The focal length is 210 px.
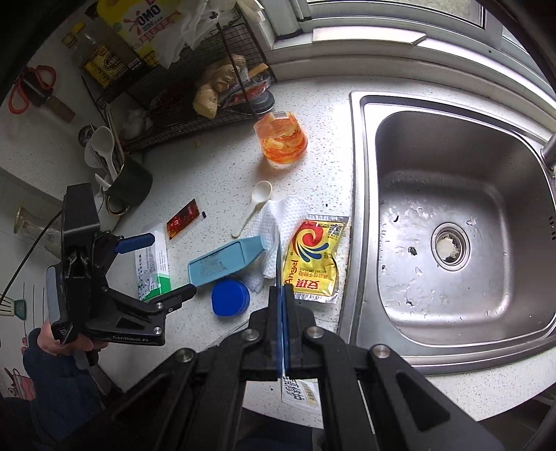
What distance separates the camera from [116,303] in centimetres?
13.3

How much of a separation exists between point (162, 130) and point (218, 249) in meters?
0.30

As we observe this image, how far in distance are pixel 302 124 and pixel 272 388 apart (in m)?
0.35

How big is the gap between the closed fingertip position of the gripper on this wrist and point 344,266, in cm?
10.1

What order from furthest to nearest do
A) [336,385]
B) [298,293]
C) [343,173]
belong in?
[343,173], [298,293], [336,385]

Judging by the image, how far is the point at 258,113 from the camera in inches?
11.54

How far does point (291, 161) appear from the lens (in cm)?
25.7

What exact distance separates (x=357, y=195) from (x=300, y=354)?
0.19 metres

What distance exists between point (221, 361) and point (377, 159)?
0.27 metres

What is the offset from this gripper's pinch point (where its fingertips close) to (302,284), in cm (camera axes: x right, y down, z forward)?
(2.1, 1.2, 7.6)

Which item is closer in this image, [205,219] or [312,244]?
[312,244]

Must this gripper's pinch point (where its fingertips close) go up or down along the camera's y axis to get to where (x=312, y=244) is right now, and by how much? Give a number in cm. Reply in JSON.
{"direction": "up", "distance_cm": 2.7}

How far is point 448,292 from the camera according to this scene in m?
0.30

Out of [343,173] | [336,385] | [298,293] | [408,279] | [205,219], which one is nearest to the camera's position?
[336,385]

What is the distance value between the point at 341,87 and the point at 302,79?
83mm

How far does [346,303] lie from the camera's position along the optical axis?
0.19m

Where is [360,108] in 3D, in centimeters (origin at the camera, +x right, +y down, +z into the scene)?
(12.2, -19.2, 26.2)

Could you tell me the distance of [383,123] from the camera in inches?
10.03

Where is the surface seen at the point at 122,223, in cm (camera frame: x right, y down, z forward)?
(-33.7, -2.6, 36.2)

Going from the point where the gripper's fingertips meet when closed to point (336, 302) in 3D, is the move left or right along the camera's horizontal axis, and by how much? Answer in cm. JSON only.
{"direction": "right", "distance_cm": 5.5}

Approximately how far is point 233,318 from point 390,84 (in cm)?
43.5

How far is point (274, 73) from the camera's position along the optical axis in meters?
0.32

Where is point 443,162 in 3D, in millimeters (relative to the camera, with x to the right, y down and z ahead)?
(329, -146, 314)

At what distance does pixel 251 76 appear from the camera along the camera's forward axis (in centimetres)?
27.9

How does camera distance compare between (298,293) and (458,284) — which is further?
(458,284)

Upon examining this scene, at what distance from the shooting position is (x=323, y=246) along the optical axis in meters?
0.21

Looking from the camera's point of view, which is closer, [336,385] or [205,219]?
[336,385]
